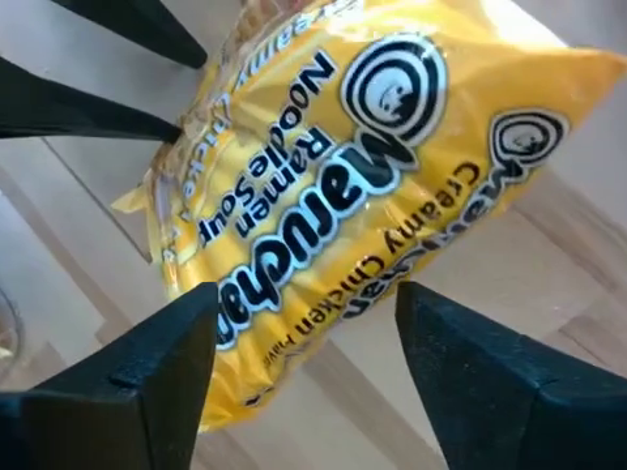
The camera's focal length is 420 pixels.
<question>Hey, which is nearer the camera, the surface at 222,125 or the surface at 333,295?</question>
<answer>surface at 333,295</answer>
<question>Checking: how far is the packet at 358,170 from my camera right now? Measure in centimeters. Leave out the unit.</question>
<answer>9.8</answer>
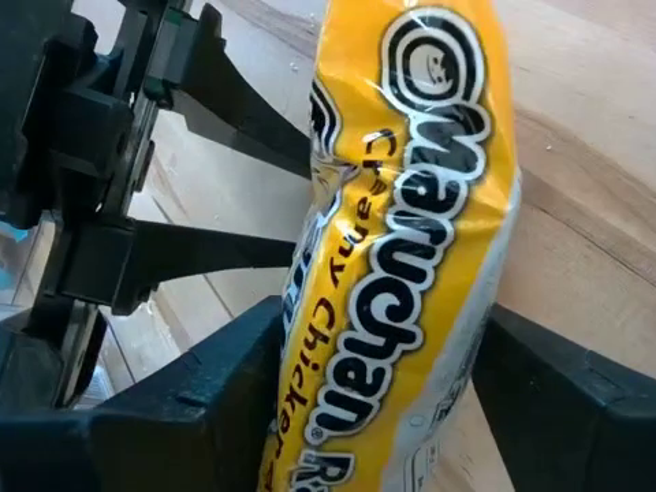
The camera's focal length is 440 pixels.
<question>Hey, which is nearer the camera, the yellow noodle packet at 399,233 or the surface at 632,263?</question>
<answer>yellow noodle packet at 399,233</answer>
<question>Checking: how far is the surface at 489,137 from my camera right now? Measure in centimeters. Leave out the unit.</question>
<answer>7.1</answer>
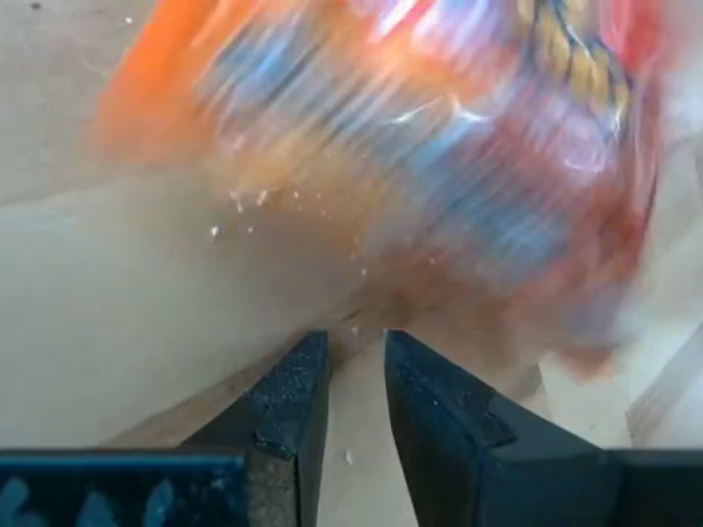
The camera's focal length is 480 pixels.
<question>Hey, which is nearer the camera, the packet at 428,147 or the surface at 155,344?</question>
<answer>surface at 155,344</answer>
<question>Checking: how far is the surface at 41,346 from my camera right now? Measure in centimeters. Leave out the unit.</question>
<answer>7.3</answer>
